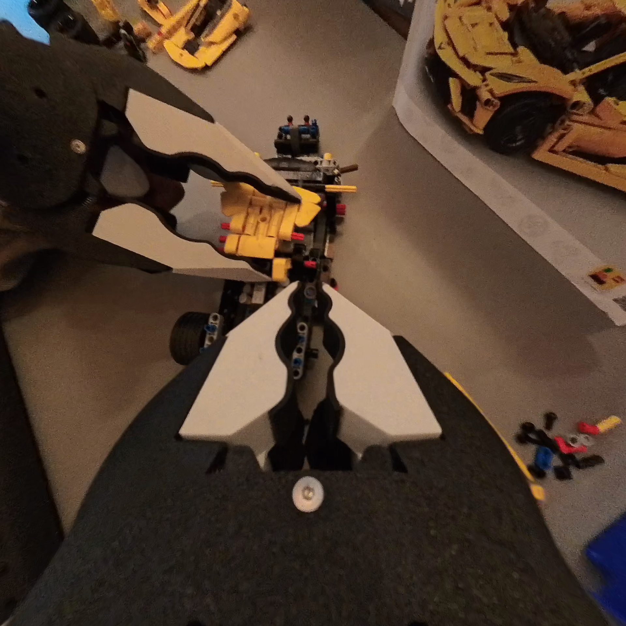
Prompt: Depth estimate for the spot at pixel (x=524, y=229), please. (Unit: centimetres) Just the number.
Response: 21.2

Prompt: Let me know the depth of the spot at pixel (x=402, y=270). (Unit: centimetres) Just the number.
Response: 22.5

Prompt: camera to the spot at pixel (x=494, y=551) distance pls
(Unit: centimetres) Just the number.
Response: 4.3

Prompt: i need the depth for the spot at pixel (x=584, y=449)
(Unit: centimetres) Just the number.
Response: 17.9

Prompt: Estimate, in the real 3D scene, the distance from the spot at pixel (x=402, y=270) to the spot at pixel (x=460, y=287). (Unit: centimetres) Just the number.
Response: 4.9

Prompt: i need the depth for the spot at pixel (x=253, y=316)
(Unit: centimetres) Just the number.
Response: 10.6

Prompt: Relative to the camera, is the spot at pixel (x=460, y=287) farther off than the spot at pixel (x=71, y=345)? (yes/no)
Response: No.

Prompt: Taking depth into account, what's the distance between the spot at pixel (x=584, y=449) and the spot at pixel (x=524, y=229) (centimetres)? Just the number.
Response: 16.5

